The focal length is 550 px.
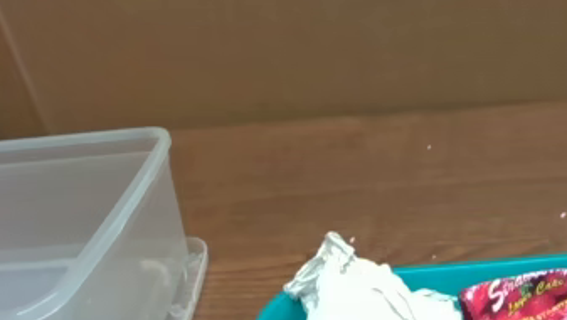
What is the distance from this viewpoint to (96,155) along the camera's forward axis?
0.392 metres

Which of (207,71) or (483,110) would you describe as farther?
(207,71)

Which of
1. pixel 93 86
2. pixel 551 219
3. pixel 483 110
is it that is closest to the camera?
pixel 551 219

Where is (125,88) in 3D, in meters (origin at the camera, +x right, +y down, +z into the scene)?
(-0.180, -0.082, 0.668)

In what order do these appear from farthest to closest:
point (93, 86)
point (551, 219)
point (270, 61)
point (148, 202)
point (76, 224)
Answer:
point (93, 86)
point (270, 61)
point (76, 224)
point (551, 219)
point (148, 202)

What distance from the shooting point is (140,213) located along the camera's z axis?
0.321 meters

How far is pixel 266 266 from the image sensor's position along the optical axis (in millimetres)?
402

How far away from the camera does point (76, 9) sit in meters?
0.634

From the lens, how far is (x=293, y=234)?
17.00 inches

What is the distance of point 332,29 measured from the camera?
585mm

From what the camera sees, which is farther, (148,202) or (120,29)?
(120,29)

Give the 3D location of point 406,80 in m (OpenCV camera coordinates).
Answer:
(0.135, -0.088, 0.594)

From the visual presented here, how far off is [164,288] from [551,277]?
236mm

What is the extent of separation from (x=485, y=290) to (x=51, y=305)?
214mm

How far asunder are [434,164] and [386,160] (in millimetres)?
47

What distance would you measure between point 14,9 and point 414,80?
1.458ft

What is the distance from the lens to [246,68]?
2.054 ft

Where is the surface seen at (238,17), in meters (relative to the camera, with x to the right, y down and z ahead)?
(-0.046, -0.150, 0.601)

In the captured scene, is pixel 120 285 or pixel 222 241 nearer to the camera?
pixel 120 285

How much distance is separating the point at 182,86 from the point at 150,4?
94mm

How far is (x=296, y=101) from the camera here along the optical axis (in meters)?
0.633

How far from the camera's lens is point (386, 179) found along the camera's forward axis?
48.1cm

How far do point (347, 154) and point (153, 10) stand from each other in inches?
10.35
